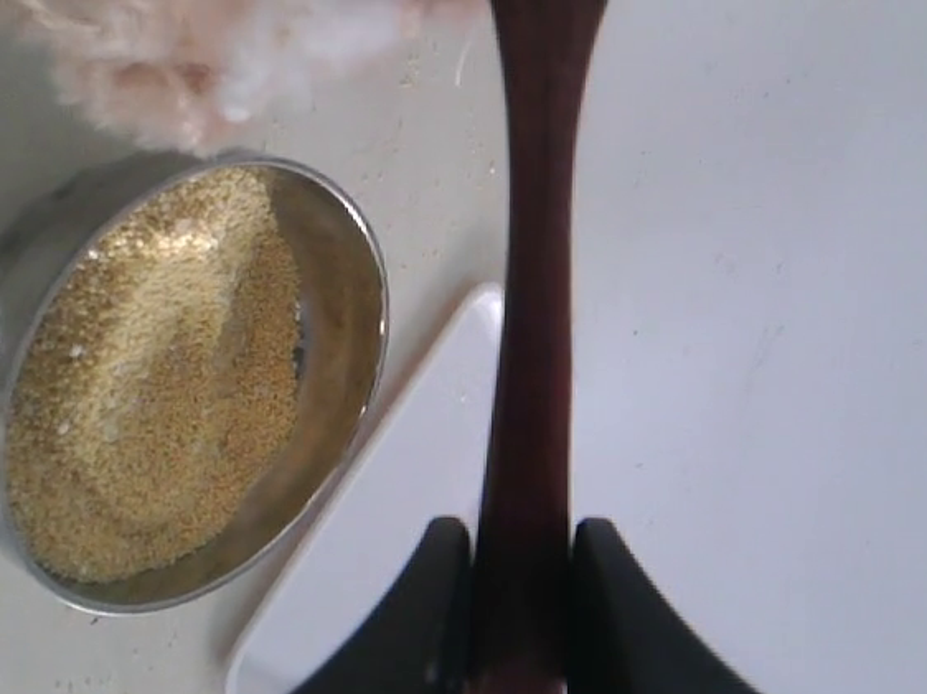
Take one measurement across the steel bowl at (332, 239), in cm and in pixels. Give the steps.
Actual span ≈ 13.2 cm
Edges: (193, 159), (193, 597)
Span in the image = 597 - 159 = 438 px
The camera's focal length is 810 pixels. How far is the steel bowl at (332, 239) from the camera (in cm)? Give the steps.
Distance from the camera = focal length × actual span / span in the image = 810 × 13.2 / 438 = 24.4 cm
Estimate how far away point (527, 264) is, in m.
0.107
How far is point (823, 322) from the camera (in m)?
0.454
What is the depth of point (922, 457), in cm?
44.8
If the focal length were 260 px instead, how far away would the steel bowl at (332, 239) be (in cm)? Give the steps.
Distance from the camera = focal length × actual span / span in the image = 260 × 13.2 / 438 = 7.8 cm
